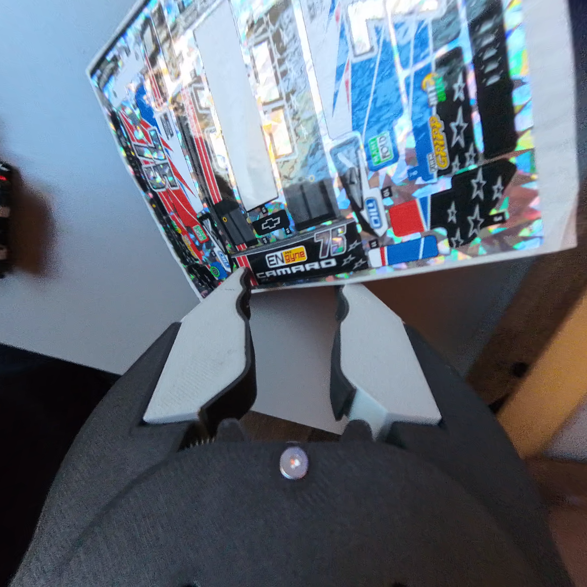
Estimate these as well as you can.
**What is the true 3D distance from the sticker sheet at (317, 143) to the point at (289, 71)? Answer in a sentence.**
The estimated distance from the point at (289, 71) to the sticker sheet at (317, 143) is 28 millimeters.

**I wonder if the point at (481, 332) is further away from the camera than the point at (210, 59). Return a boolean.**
true

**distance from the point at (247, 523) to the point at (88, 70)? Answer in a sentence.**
The real-world distance between the point at (247, 523) and the point at (88, 70) is approximately 226 millimeters.

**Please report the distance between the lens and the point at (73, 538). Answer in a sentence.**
The distance from the camera to the point at (73, 538) is 43 millimeters.

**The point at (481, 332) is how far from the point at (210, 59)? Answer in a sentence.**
A straight line from the point at (210, 59) to the point at (481, 332) would be 236 millimeters long.

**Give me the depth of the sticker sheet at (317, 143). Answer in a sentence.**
The sticker sheet at (317, 143) is at a depth of 99 millimeters.

